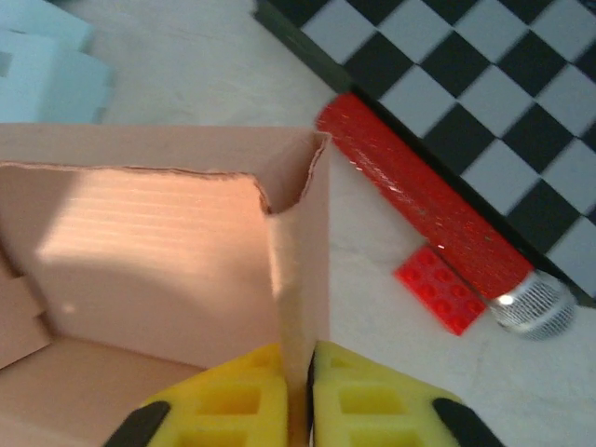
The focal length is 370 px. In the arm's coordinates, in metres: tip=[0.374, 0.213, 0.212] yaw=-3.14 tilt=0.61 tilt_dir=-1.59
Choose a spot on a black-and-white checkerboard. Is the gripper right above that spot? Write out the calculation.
Black-and-white checkerboard: pixel (484, 84)
Going straight down, the gripper lands at: (294, 311)
Gap right in the image ≈ 0.139 m
Gap up in the image ≈ 0.162 m
Image right, in the arm's axes = (cos(yaw), sin(yaw)) = (cos(-3.14), sin(-3.14)) = (-1.000, -0.002)
Image up, in the arm's axes = (-sin(yaw), cos(yaw)) = (0.002, -1.000)
Move = gap right × image right + gap up × image up = 0.139 × (-1.000, -0.002) + 0.162 × (0.002, -1.000) = (-0.139, -0.162) m
Goal = tip + move = (0.374, 0.213) + (-0.139, -0.162) = (0.235, 0.051) m
Distance to move = √((-0.139)² + (-0.162)²) = 0.213 m
Lined up (within 0.02 m)? 0.213 ≥ 0.02, so no
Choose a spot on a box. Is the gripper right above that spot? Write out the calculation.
Box: pixel (159, 252)
Going straight down, the gripper lands at: (294, 311)
Gap right in the image ≈ -0.053 m
Gap up in the image ≈ 0.032 m
Image right, in the arm's axes = (cos(yaw), sin(yaw)) = (cos(-3.14), sin(-3.14)) = (-1.000, -0.002)
Image up, in the arm's axes = (-sin(yaw), cos(yaw)) = (0.002, -1.000)
Move = gap right × image right + gap up × image up = -0.053 × (-1.000, -0.002) + 0.032 × (0.002, -1.000) = (0.053, -0.032) m
Goal = tip + move = (0.374, 0.213) + (0.053, -0.032) = (0.427, 0.181) m
Distance to move = √(0.053² + (-0.032)²) = 0.062 m
Lined up (within 0.02 m)? 0.062 ≥ 0.02, so no
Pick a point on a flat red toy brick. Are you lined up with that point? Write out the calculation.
Flat red toy brick: pixel (438, 290)
Going straight down, the gripper lands at: (294, 311)
Gap right in the image ≈ 0.105 m
Gap up in the image ≈ 0.014 m
Image right, in the arm's axes = (cos(yaw), sin(yaw)) = (cos(-3.14), sin(-3.14)) = (-1.000, -0.002)
Image up, in the arm's axes = (-sin(yaw), cos(yaw)) = (0.002, -1.000)
Move = gap right × image right + gap up × image up = 0.105 × (-1.000, -0.002) + 0.014 × (0.002, -1.000) = (-0.105, -0.014) m
Goal = tip + move = (0.374, 0.213) + (-0.105, -0.014) = (0.269, 0.199) m
Distance to move = √((-0.105)² + (-0.014)²) = 0.106 m
Lined up (within 0.02 m)? 0.106 ≥ 0.02, so no
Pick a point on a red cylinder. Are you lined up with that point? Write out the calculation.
Red cylinder: pixel (419, 219)
Going straight down, the gripper lands at: (294, 311)
Gap right in the image ≈ 0.090 m
Gap up in the image ≈ 0.065 m
Image right, in the arm's axes = (cos(yaw), sin(yaw)) = (cos(-3.14), sin(-3.14)) = (-1.000, -0.002)
Image up, in the arm's axes = (-sin(yaw), cos(yaw)) = (0.002, -1.000)
Move = gap right × image right + gap up × image up = 0.090 × (-1.000, -0.002) + 0.065 × (0.002, -1.000) = (-0.090, -0.065) m
Goal = tip + move = (0.374, 0.213) + (-0.090, -0.065) = (0.284, 0.148) m
Distance to move = √((-0.090)² + (-0.065)²) = 0.111 m
Lined up (within 0.02 m)? 0.111 ≥ 0.02, so no
